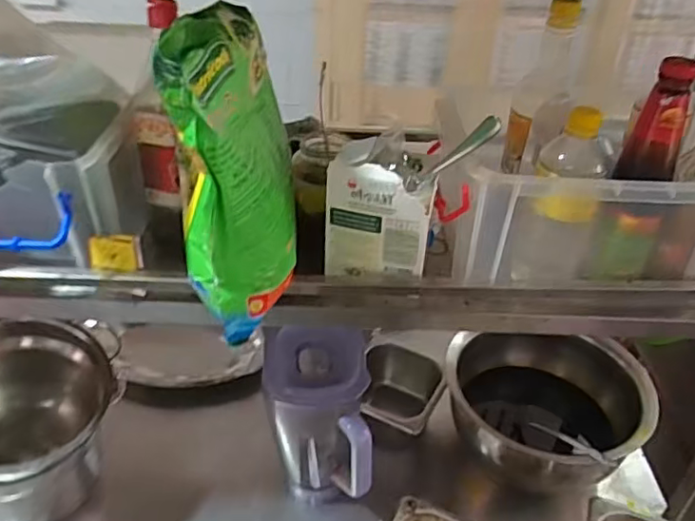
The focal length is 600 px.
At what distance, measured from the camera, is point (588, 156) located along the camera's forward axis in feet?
1.907

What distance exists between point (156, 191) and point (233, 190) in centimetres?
19.6

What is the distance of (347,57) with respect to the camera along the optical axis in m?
1.979

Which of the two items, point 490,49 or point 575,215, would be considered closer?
point 575,215

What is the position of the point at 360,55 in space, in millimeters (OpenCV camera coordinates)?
(44, -675, 1978)

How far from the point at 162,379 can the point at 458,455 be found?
0.552m

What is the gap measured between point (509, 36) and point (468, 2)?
165mm

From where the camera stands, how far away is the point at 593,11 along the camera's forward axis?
179.1 cm

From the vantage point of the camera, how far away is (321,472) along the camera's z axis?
887 millimetres

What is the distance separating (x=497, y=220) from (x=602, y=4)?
4.997 ft

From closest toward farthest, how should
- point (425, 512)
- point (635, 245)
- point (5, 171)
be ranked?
point (5, 171)
point (635, 245)
point (425, 512)

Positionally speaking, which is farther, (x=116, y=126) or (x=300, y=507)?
(x=300, y=507)

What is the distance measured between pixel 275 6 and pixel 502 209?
1.384 m

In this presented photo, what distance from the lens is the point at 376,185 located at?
583 mm

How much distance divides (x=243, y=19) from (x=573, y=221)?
0.380 metres

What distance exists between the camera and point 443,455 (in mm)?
1037

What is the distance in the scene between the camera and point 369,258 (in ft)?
2.088

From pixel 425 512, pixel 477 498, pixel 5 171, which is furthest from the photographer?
pixel 477 498

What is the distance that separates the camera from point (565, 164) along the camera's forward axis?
59.1 centimetres

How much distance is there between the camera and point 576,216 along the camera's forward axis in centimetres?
59.9

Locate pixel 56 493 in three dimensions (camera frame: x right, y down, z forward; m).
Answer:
(-0.421, 0.338, 0.868)

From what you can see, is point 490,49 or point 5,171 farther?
point 490,49

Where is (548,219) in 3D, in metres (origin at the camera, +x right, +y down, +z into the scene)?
(0.205, -0.042, 0.615)
